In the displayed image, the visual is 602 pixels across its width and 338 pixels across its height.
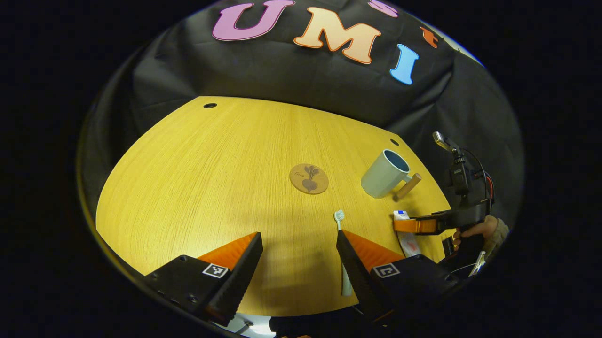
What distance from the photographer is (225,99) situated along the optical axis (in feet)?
1.695

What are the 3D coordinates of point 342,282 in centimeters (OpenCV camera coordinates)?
(6.1, 18.3, 16.1)

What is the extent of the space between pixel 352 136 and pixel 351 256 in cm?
50.6

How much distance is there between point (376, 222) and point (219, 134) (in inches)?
17.07

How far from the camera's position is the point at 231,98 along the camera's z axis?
0.541 metres

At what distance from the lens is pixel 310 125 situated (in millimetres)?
504

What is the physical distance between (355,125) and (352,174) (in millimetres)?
387

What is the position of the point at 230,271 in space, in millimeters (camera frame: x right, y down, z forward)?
(-45, 71, 70)

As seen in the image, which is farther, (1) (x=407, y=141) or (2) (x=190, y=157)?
(1) (x=407, y=141)

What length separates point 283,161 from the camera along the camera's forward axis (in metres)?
0.327

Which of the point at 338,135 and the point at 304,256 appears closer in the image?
the point at 304,256

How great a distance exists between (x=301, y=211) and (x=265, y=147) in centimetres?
19.8

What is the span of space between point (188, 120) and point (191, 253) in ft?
1.424

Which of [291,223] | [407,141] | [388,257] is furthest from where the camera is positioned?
[407,141]

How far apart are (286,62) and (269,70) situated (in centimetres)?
7.9

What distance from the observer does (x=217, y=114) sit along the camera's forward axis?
415mm

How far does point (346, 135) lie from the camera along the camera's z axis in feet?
1.698

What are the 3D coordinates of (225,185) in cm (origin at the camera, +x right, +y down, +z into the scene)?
(-13.4, 2.3, 24.2)

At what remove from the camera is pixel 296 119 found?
0.514m

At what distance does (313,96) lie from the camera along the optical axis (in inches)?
23.08

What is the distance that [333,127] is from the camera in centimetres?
53.5

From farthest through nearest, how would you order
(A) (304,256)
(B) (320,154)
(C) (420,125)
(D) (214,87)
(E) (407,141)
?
(E) (407,141) → (C) (420,125) → (D) (214,87) → (B) (320,154) → (A) (304,256)
